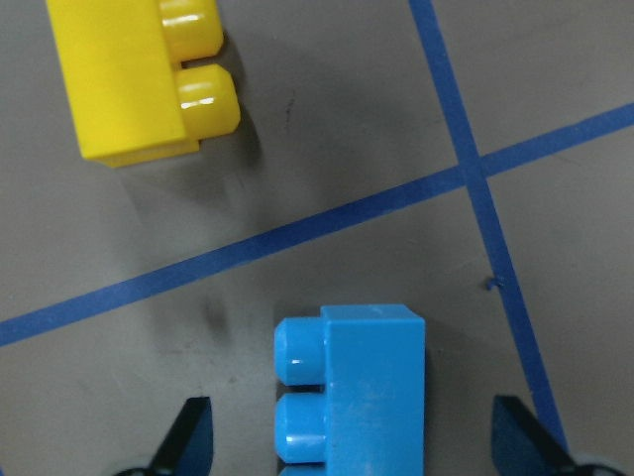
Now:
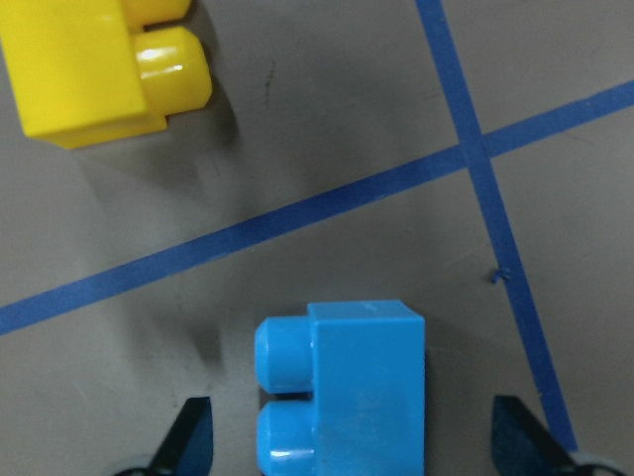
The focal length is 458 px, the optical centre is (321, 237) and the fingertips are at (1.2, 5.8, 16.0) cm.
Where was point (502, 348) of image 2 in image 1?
[497, 349]
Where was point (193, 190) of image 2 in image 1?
[221, 205]
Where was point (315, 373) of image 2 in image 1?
[327, 368]
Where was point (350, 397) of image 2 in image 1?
[358, 389]
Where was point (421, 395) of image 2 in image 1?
[421, 388]
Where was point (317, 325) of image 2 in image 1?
[329, 325]
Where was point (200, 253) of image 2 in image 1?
[226, 260]
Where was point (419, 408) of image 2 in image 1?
[419, 401]
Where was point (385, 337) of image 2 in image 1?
[390, 336]
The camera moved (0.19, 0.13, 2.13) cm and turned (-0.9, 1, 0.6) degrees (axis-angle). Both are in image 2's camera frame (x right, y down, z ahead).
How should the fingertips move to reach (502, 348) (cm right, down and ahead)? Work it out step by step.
Same point in image 1: (497, 349)
Lens distortion: small
With the camera's turn undone = (497, 349) rotated by (0.9, -1, -0.6) degrees = (488, 339)
Disparity in x = 488 − 502 = -14 px
Pixels from centre = 488 − 321 = 167 px
Depth = (focal length × move right − pixels from centre × move ahead) / disparity = (458 × 0.19 − 167 × 2.13) / (-14) = (87.02 − 355.71) / (-14) = -268.69 / (-14) = 19.2 cm
Right of the camera = (x − centre x) × depth / focal length = (502 − 321) × 19.2 / 458 = 7.6 cm
Down from the camera = (y − centre y) × depth / focal length = (348 − 237) × 19.2 / 458 = 4.7 cm
Offset = (right, down, depth) − fingertips = (7.6, 4.7, 19.2) − (1.2, 5.8, 16.0) = (6.4, -1.1, 3.2) cm
If I closed now, would that point be between the fingertips? no
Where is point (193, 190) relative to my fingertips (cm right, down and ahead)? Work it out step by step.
Same point in image 1: (221, 205)
Lens distortion: small
With the camera's turn undone = (221, 205) rotated by (0.9, -1, -0.6) degrees = (212, 199)
Disparity in x = 212 − 193 = 19 px
Pixels from centre = 212 − 321 = -109 px
Depth = (focal length × move right − pixels from centre × move ahead) / disparity = (458 × 0.19 − (-109) × 2.13) / 19 = (87.02 − (-232.17)) / 19 = 319.19 / 19 = 16.8 cm
Right of the camera = (x − centre x) × depth / focal length = (193 − 321) × 16.8 / 458 = -4.7 cm
Down from the camera = (y − centre y) × depth / focal length = (190 − 237) × 16.8 / 458 = -1.7 cm
Offset = (right, down, depth) − fingertips = (-4.7, -1.7, 16.8) − (1.2, 5.8, 16.0) = (-5.9, -7.5, 0.8) cm
If I closed now, would that point be between the fingertips? no
